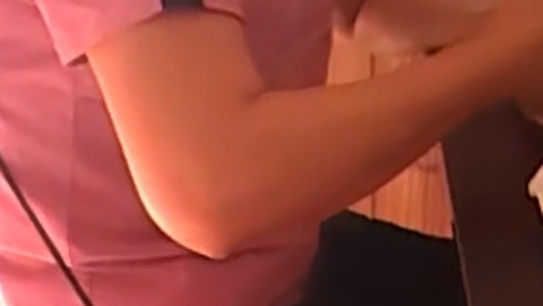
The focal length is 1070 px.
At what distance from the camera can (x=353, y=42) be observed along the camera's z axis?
115.5cm

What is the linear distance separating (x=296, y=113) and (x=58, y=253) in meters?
0.268

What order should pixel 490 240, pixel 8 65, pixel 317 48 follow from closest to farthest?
pixel 490 240 < pixel 8 65 < pixel 317 48

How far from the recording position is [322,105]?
0.662 meters

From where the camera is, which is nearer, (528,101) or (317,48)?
(528,101)

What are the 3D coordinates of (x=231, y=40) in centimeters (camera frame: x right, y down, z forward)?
(-2.4, -6.8, 65.2)

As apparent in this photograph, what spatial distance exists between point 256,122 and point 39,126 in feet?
0.752

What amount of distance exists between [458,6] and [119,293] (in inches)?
18.11

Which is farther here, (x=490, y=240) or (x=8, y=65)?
(x=8, y=65)

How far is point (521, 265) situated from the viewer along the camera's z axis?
1.997 ft

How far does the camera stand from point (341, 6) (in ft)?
3.630

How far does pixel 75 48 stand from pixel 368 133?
20.3cm

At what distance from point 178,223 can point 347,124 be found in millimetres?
121

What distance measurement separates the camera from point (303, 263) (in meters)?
0.915

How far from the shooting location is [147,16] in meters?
0.649

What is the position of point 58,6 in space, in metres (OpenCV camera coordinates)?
(-0.138, -0.095, 0.716)

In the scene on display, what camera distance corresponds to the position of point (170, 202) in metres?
0.648

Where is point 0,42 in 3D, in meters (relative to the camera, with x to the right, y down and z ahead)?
(-0.196, -0.080, 0.801)

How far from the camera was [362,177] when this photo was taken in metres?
0.675

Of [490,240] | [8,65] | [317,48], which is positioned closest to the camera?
[490,240]

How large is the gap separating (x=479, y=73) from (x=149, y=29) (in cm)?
23.4

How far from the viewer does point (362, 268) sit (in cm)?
109.8

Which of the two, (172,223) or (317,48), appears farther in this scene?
(317,48)
